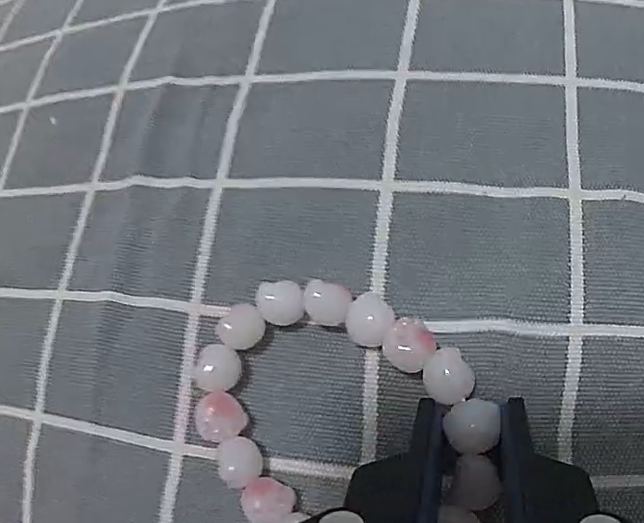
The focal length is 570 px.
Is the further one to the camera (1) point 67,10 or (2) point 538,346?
(1) point 67,10

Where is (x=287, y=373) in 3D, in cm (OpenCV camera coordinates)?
(-0.9, 2.7, 13.8)

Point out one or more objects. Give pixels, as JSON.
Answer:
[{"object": "pink bead bracelet", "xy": [277, 315]}]

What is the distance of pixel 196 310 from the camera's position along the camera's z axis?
15.0cm

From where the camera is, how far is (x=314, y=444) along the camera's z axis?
13.0 centimetres

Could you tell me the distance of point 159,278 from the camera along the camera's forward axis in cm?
15.7

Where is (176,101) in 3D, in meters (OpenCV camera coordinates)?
(-0.050, -0.052, 0.179)

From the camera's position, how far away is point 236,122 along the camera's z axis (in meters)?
0.170

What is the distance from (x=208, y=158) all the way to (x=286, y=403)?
7.6cm

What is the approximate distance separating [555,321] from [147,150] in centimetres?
13.2

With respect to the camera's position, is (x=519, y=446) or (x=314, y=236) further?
(x=314, y=236)

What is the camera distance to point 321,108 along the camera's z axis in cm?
16.4

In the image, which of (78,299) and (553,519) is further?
(78,299)

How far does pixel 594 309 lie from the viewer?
0.408ft

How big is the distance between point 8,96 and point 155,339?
140 mm

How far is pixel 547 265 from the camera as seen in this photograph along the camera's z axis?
0.132 meters

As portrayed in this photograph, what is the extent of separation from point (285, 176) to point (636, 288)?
0.321ft

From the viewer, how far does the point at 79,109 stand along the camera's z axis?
0.191 metres
